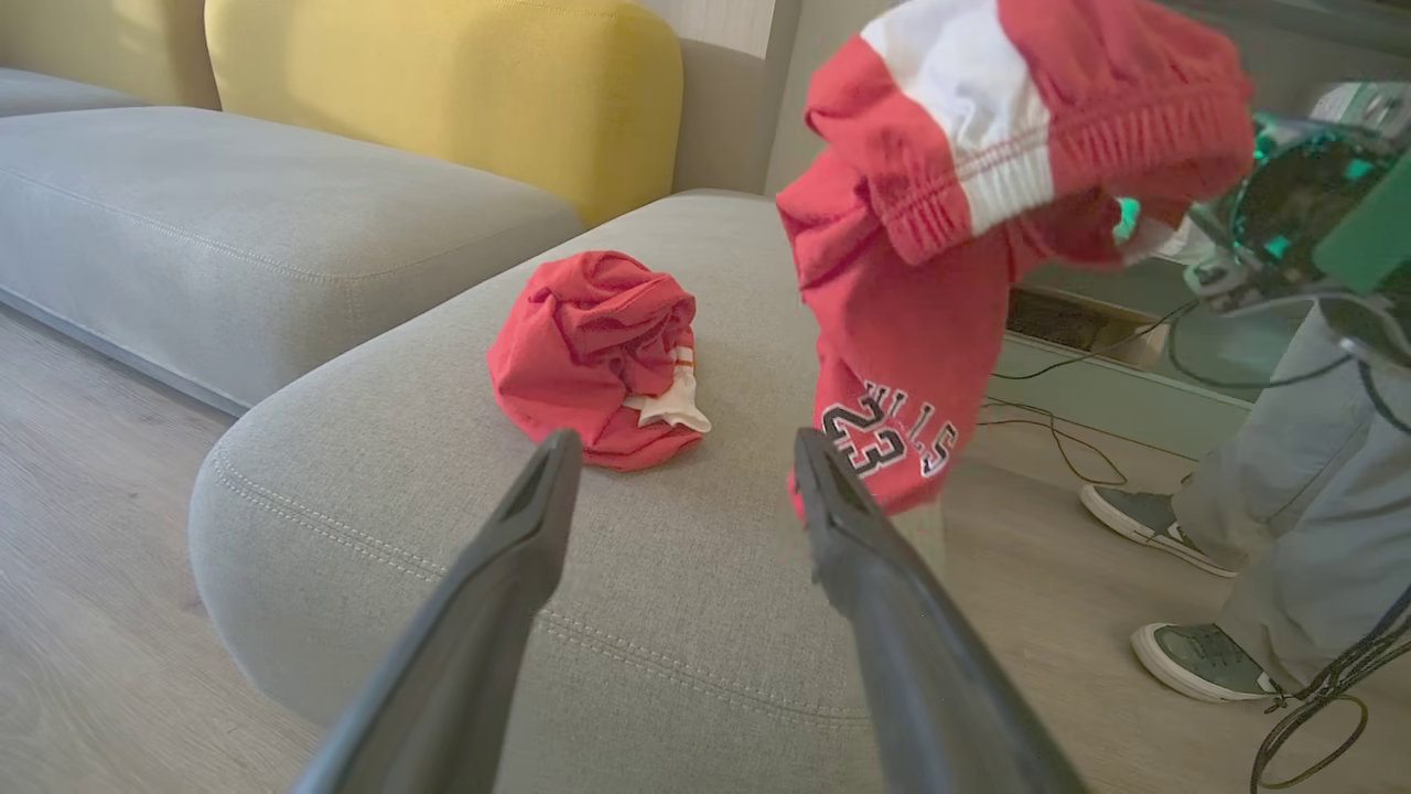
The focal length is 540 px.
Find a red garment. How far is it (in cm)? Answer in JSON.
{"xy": [595, 332], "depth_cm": 33.3}
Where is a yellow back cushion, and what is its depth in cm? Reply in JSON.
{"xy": [521, 89], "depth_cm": 101.1}
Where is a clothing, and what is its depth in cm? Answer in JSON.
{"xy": [1305, 467], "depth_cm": 67.1}
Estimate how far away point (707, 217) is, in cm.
93.1
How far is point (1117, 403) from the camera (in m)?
1.26
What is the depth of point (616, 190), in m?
1.08
